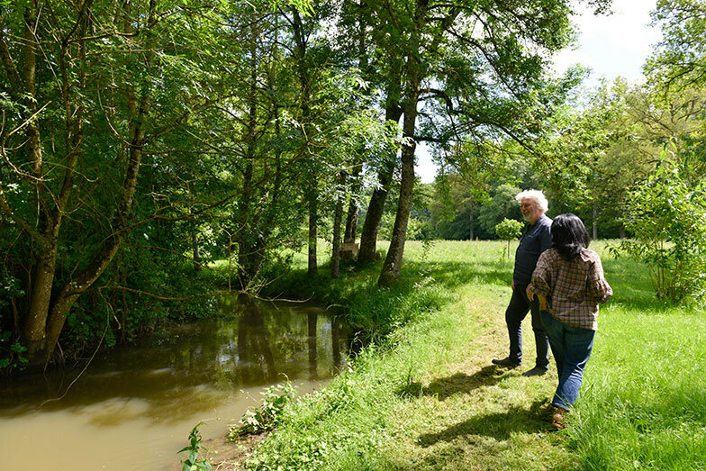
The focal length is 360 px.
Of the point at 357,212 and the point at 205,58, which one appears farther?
the point at 357,212

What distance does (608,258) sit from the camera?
14.6m

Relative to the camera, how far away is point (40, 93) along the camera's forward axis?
18.5 ft

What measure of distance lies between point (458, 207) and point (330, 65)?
47.0m

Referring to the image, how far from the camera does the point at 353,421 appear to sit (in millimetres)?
3982

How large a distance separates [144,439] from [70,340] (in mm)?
3644

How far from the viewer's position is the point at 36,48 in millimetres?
4891

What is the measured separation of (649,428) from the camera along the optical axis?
115 inches

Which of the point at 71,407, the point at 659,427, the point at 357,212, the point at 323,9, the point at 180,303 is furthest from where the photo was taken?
the point at 357,212

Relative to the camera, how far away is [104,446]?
14.6 ft

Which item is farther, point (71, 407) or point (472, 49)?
point (472, 49)

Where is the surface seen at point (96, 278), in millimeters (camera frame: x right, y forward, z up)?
(-4517, 6305, -762)

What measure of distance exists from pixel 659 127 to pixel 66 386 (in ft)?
115

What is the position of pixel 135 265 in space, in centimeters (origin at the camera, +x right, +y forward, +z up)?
(-444, 729, -61)

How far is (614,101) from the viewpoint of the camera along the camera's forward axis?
1016 cm

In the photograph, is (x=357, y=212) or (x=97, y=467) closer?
(x=97, y=467)

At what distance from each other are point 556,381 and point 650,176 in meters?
4.79

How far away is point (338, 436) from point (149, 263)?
5502 millimetres

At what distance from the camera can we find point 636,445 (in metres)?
2.62

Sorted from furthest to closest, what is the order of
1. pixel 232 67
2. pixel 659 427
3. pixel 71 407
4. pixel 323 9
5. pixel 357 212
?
pixel 357 212 → pixel 323 9 → pixel 232 67 → pixel 71 407 → pixel 659 427

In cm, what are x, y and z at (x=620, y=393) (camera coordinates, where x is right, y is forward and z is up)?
(258, 345, -152)

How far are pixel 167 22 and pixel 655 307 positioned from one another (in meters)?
9.13

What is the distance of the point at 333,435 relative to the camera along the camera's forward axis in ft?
12.5
